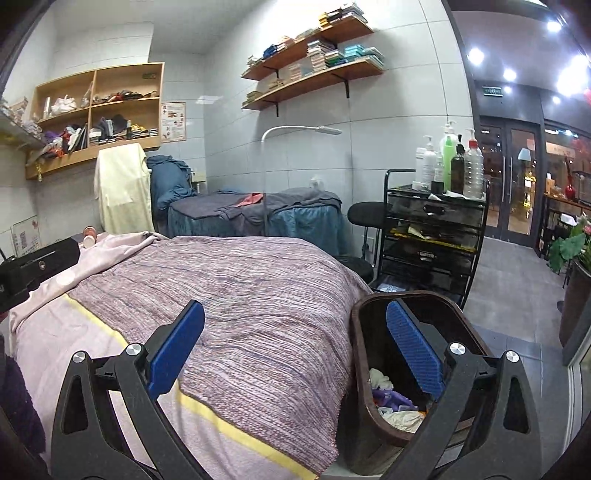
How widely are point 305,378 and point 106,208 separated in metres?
1.731

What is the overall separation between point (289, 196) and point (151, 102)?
170.7 cm

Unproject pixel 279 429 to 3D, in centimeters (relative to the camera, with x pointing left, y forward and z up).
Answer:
(1.4, 13.6, -15.5)

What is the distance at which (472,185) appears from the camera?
0.515m

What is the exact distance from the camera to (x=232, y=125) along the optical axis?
2.179 metres

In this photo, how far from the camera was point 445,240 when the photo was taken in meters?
0.585

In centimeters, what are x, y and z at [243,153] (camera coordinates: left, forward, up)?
(54.1, 214.1, 85.6)

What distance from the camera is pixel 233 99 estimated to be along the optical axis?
2070mm

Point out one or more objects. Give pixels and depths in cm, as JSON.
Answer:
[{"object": "blanket", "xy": [258, 295], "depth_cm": 34.5}, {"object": "bin", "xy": [373, 413], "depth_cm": 17.6}]

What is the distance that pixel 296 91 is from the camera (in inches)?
53.27

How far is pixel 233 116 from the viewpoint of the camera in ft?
7.025

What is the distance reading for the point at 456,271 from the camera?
0.582m

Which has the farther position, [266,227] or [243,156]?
[243,156]

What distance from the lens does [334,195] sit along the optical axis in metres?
1.320

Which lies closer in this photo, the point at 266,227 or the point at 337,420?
the point at 337,420

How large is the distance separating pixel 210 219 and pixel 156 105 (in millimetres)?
1490

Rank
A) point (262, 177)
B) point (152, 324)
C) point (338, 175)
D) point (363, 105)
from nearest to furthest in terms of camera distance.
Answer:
point (152, 324) < point (363, 105) < point (338, 175) < point (262, 177)

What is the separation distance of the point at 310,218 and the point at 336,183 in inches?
17.46
